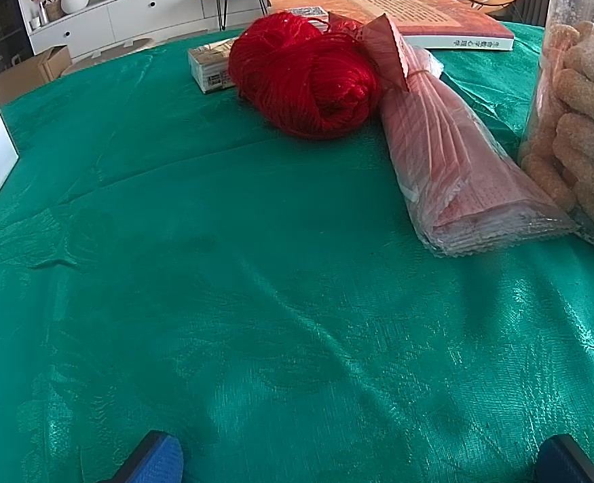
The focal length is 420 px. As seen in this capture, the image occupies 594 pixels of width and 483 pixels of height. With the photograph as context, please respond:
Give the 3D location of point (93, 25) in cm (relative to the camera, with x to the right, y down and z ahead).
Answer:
(-132.8, -141.2, 218.0)

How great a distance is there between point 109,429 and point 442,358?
0.113 m

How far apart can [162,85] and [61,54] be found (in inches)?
100.32

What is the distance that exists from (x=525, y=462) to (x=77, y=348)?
0.528ft

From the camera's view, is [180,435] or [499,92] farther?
[499,92]

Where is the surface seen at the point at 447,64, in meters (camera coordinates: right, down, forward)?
(0.116, -0.150, 0.304)

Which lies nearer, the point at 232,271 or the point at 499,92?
the point at 232,271

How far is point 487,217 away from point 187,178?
5.74 inches

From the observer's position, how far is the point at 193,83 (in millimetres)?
314

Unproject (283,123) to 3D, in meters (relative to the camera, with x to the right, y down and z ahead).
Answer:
(-0.008, -0.062, 0.214)

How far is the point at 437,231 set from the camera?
14.9cm

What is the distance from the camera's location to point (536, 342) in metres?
0.122

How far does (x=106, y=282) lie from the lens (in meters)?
0.165

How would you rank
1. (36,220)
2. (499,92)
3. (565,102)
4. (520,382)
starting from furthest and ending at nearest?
(499,92) → (36,220) → (565,102) → (520,382)

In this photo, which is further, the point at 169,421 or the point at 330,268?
the point at 330,268

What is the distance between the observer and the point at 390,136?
20.1cm

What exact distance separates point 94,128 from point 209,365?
238 millimetres

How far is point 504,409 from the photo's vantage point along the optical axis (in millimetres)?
107

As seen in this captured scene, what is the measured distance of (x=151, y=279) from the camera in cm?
16.3

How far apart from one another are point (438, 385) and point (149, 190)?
168mm

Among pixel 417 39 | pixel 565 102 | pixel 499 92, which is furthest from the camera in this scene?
pixel 417 39

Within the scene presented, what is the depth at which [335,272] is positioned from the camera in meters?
0.155

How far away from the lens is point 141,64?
0.385 meters
